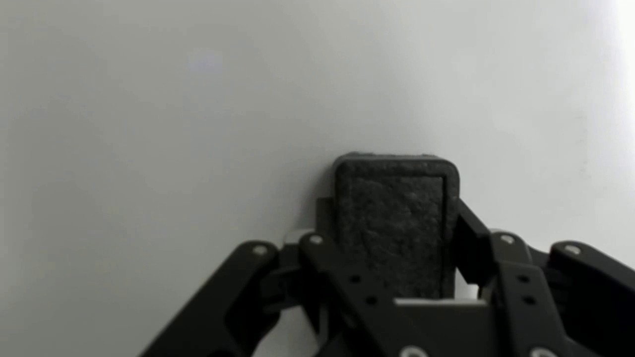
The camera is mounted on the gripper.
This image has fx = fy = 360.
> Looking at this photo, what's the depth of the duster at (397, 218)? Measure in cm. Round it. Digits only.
15
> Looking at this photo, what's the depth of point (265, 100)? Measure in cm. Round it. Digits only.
18
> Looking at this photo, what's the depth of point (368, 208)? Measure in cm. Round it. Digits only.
15
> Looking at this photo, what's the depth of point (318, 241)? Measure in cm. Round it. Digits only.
12
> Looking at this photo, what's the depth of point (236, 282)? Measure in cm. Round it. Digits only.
10
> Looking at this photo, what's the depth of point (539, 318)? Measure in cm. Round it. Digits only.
8
